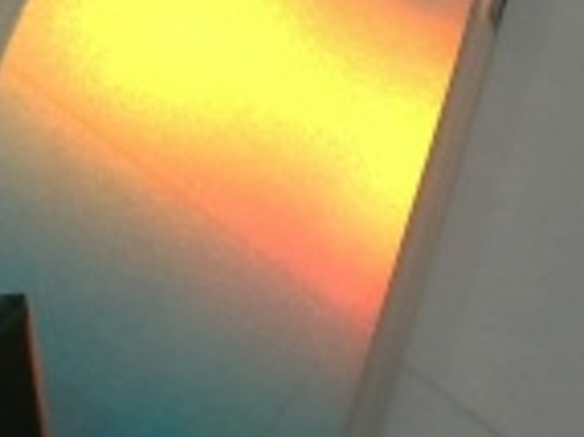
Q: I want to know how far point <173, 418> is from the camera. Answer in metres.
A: Maybe 0.116 metres.
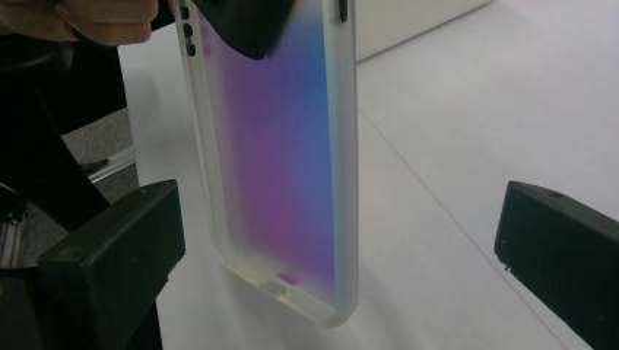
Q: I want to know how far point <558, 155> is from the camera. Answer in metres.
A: Maybe 0.214 metres.
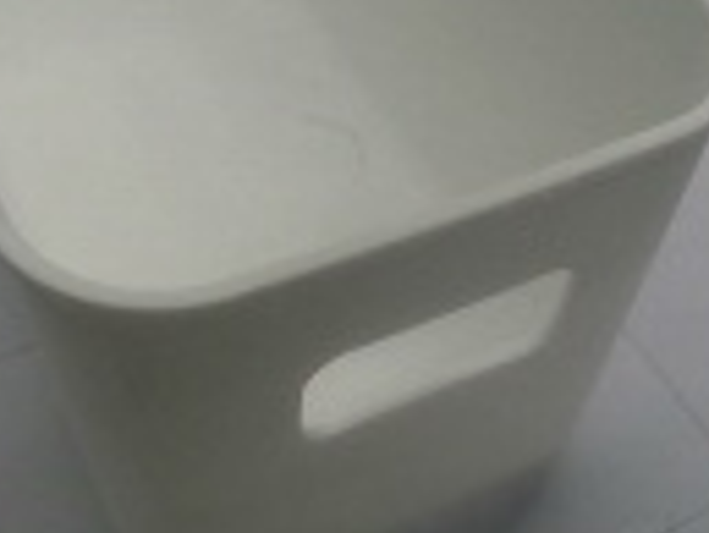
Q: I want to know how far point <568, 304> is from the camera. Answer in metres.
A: Maybe 0.169 metres.
